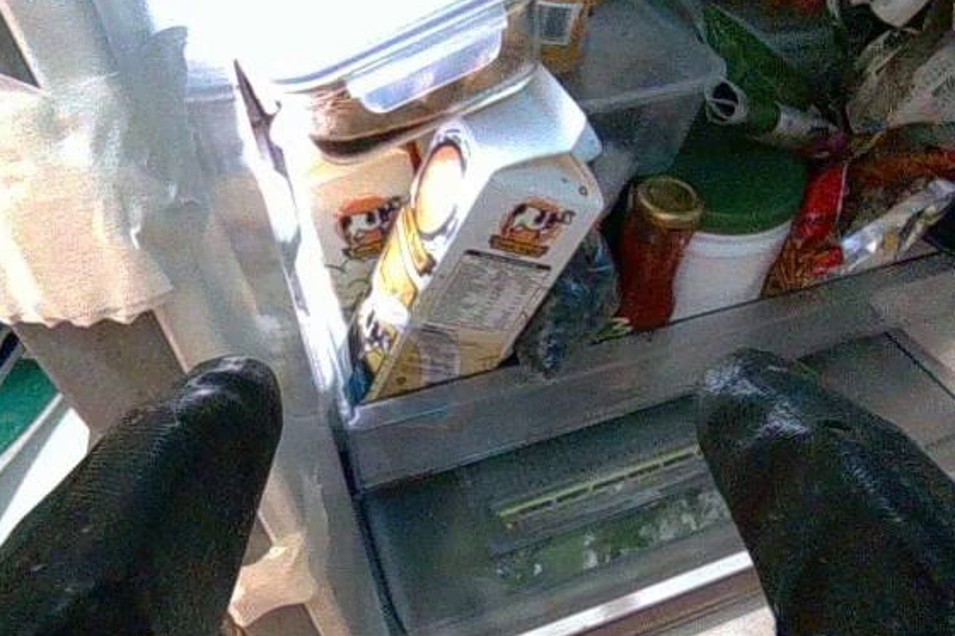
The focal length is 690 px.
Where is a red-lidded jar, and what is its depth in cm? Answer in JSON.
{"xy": [652, 248], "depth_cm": 39.6}
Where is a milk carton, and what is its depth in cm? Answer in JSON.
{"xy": [473, 256], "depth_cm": 34.0}
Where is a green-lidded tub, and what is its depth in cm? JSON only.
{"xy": [746, 205], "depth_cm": 40.7}
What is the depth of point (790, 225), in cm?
42.6
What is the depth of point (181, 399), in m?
0.08
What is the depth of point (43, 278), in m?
0.11
